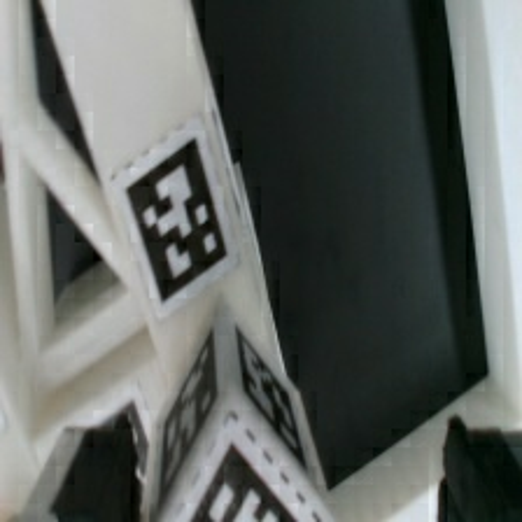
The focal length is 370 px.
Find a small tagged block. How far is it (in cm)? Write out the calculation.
Position in the image: (171, 199)
Edge pixels: (131, 232), (222, 204)
Apparent span = sqrt((222 - 131)^2 + (232 - 204)^2) = 95 px
Physical span ≈ 2.6 cm
Distance = focal length * physical span / apparent span = 370 * 2.6 / 95 = 10.1 cm
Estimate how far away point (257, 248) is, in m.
0.208
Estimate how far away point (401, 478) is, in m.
0.227
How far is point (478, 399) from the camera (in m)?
0.234
